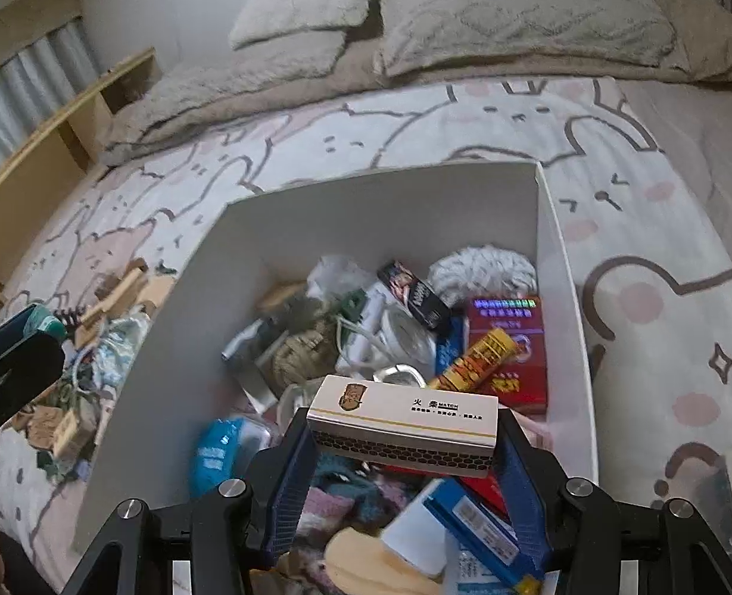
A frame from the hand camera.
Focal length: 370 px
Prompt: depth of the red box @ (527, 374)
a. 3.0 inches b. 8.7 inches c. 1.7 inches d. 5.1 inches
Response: b. 8.7 inches

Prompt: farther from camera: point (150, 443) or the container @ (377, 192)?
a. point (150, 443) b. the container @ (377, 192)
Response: b. the container @ (377, 192)

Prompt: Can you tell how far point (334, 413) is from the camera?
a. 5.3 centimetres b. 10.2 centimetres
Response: b. 10.2 centimetres

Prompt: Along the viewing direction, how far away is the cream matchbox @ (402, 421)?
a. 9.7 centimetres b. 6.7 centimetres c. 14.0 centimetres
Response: a. 9.7 centimetres

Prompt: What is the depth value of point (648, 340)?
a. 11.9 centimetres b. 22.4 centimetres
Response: b. 22.4 centimetres

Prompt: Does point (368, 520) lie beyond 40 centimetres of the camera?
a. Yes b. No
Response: b. No

